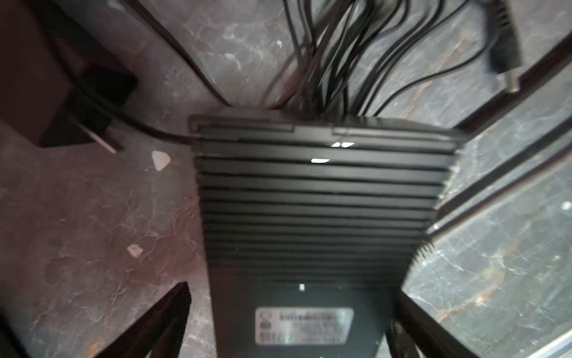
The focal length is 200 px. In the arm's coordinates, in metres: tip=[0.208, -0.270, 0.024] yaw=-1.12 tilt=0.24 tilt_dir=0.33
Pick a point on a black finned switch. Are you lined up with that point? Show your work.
Black finned switch: at (318, 201)
Spot straight below the gripper: (282, 294)
Error right in the picture ≈ 0.009 m
Error up in the picture ≈ 0.052 m
Picture right, in the arm's axes = (cos(yaw), sin(yaw)) = (cos(-1.12), sin(-1.12)) = (0.436, -0.900)
Picture up, in the arm's axes = (-sin(yaw), cos(yaw)) = (0.900, 0.436)
Move = error right × picture right + error up × picture up = 0.009 × (0.436, -0.900) + 0.052 × (0.900, 0.436) = (0.051, 0.015) m
Target = tip + move = (0.208, -0.270) + (0.051, 0.015) = (0.259, -0.255) m
Length of the move = √(0.051² + 0.015²) = 0.053 m
Lined up (within 0.02 m)? 0.053 ≥ 0.02, so no
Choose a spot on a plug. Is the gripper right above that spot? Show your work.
Plug: at (507, 67)
Spot straight below the gripper: (282, 294)
Error right in the picture ≈ 0.100 m
Error up in the picture ≈ 0.095 m
Picture right, in the arm's axes = (cos(yaw), sin(yaw)) = (cos(-1.12), sin(-1.12)) = (0.436, -0.900)
Picture up, in the arm's axes = (-sin(yaw), cos(yaw)) = (0.900, 0.436)
Move = error right × picture right + error up × picture up = 0.100 × (0.436, -0.900) + 0.095 × (0.900, 0.436) = (0.129, -0.049) m
Target = tip + move = (0.208, -0.270) + (0.129, -0.049) = (0.337, -0.319) m
Length of the move = √(0.129² + (-0.049)²) = 0.138 m
Lined up (within 0.02 m)? 0.138 ≥ 0.02, so no
